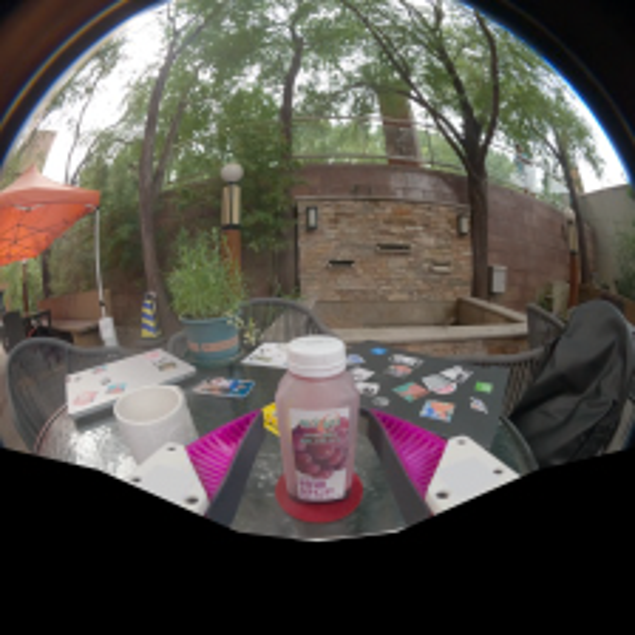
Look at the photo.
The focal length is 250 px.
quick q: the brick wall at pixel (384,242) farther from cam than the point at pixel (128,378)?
Yep

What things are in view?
bottle, white cup, stickers, potted plant, table, chairs, trees, orange canopy

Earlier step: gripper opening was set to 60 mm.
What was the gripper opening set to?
60 mm

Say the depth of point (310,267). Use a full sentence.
From the lens, point (310,267) is about 3.36 m away.

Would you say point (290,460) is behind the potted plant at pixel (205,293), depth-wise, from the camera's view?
Nope

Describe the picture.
A gripper reaches toward a bottle of pinkish drink on an outdoor patio table, with a white cup, stickers, a potted plant and trees around it.

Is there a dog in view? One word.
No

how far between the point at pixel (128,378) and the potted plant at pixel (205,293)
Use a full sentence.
The 3D distance between the point at pixel (128,378) and the potted plant at pixel (205,293) comes to 0.27 m.

